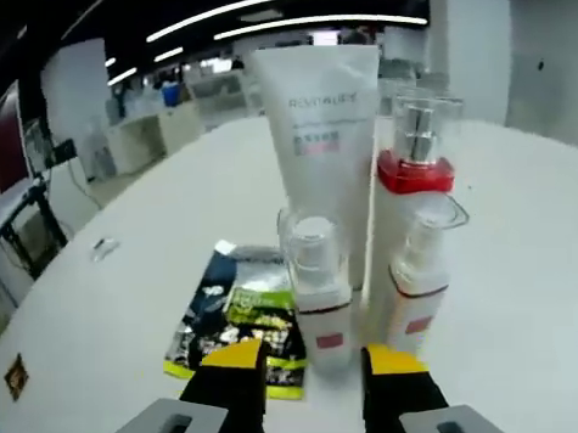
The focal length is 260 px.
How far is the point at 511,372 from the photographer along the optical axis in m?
0.111

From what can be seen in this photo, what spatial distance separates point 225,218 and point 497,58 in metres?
2.903

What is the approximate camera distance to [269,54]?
98mm

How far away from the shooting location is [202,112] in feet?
5.799

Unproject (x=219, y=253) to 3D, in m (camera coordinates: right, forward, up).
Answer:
(-0.078, 0.280, -0.041)

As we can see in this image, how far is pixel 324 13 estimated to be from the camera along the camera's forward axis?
3756 millimetres

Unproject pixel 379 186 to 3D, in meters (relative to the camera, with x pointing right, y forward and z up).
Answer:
(0.047, 0.128, 0.016)

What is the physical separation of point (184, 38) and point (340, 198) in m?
5.452

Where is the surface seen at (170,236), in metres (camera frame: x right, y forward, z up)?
(-0.166, 0.335, -0.026)

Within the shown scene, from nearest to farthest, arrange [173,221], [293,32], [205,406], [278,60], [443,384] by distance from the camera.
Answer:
[205,406], [278,60], [443,384], [173,221], [293,32]

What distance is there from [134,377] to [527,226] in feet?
1.579

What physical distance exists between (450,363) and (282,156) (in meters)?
0.183

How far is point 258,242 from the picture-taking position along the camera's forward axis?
295 mm

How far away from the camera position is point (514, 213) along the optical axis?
26.5 cm

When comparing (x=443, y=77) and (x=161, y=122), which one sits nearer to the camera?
(x=443, y=77)

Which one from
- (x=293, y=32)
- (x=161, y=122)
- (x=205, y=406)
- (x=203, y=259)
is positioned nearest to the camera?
(x=205, y=406)

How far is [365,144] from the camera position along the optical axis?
12.0 cm

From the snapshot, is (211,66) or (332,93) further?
(211,66)

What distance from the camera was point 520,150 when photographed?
0.477 m

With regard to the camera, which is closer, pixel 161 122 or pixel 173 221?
pixel 173 221

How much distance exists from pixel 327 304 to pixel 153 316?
20.2cm

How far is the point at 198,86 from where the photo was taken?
1.617 metres

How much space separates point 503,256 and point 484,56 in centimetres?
271.1
